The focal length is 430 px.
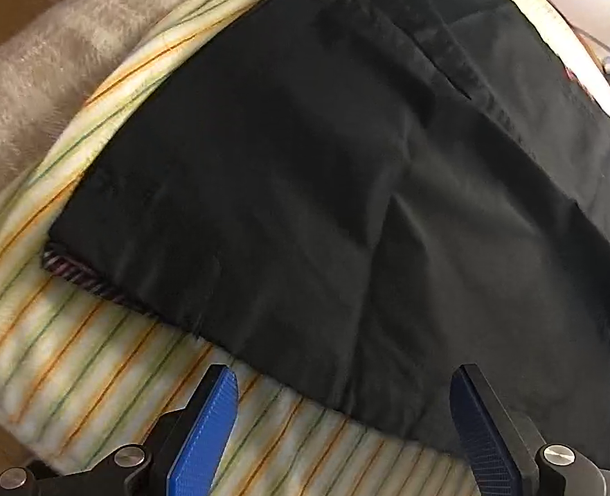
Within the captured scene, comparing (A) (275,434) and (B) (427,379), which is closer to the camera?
(A) (275,434)

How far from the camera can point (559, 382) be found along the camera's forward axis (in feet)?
0.614

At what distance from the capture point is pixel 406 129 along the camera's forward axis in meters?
0.189

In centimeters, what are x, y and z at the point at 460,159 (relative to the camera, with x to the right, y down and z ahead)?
(7.7, -4.5, 20.0)

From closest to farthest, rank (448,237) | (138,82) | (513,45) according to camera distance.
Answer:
(138,82) < (448,237) < (513,45)

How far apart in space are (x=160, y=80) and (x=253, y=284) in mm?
84

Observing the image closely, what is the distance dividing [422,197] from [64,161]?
142 millimetres

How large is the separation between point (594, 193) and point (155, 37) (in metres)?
0.309

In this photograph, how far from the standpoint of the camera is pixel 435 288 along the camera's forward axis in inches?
6.57

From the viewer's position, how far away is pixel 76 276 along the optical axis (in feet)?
0.376

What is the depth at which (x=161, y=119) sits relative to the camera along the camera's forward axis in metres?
0.139

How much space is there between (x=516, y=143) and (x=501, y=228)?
0.055m

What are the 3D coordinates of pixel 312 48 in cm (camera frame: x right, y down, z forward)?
(0.2, -9.1, 18.1)

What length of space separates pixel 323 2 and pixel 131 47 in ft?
0.337

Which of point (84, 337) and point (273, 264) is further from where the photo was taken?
point (273, 264)

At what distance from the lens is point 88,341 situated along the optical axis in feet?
0.371

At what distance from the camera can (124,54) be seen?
14.5 cm

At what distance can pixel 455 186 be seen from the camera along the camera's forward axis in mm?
192

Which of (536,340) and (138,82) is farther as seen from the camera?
(536,340)

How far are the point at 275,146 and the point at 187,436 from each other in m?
0.108

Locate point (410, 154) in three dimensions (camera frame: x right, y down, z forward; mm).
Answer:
(47, -43, 185)

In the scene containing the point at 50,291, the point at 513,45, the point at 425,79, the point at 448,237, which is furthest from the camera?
the point at 513,45

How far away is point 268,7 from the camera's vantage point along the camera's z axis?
17.9 centimetres
